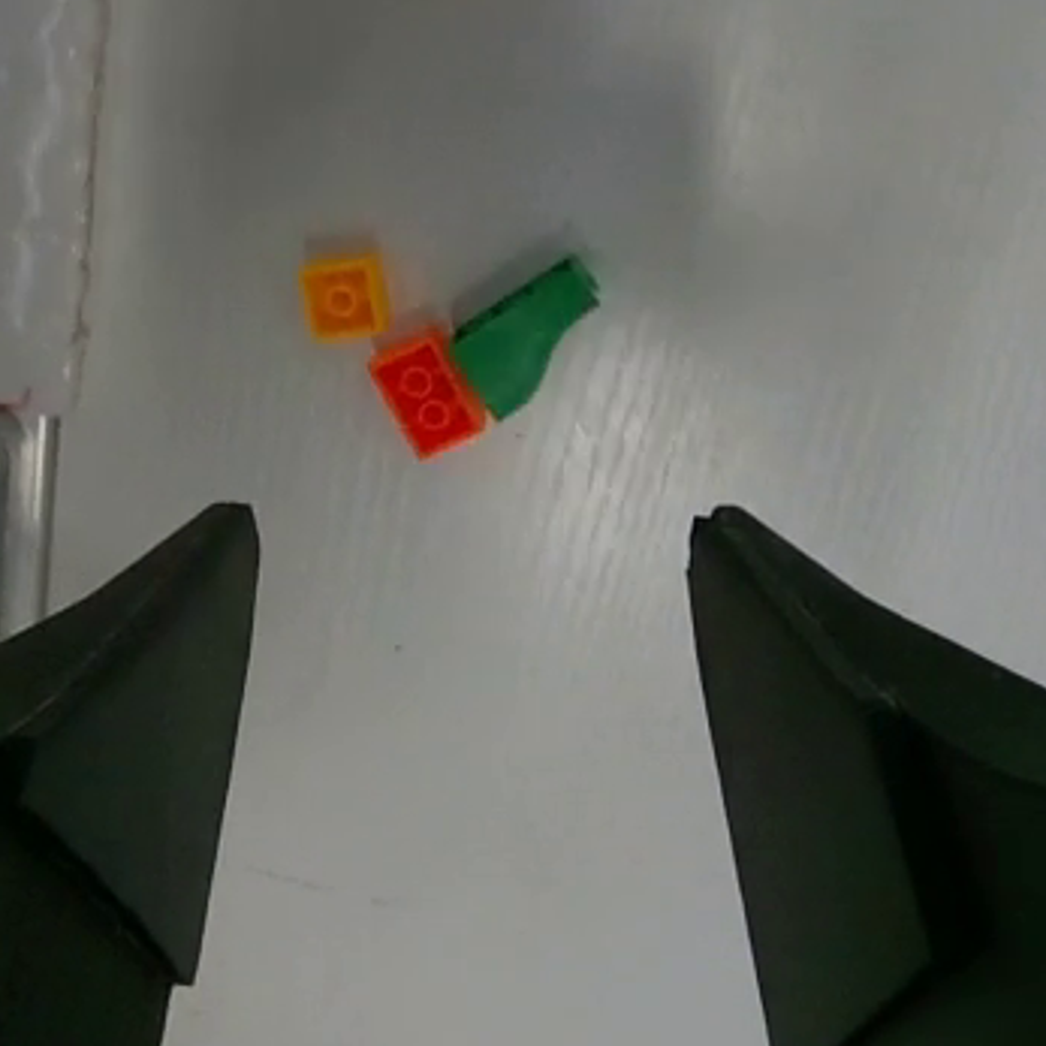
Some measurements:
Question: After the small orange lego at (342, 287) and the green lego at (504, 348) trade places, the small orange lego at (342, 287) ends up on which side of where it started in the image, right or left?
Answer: Right

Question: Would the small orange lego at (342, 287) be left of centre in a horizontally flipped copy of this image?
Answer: No

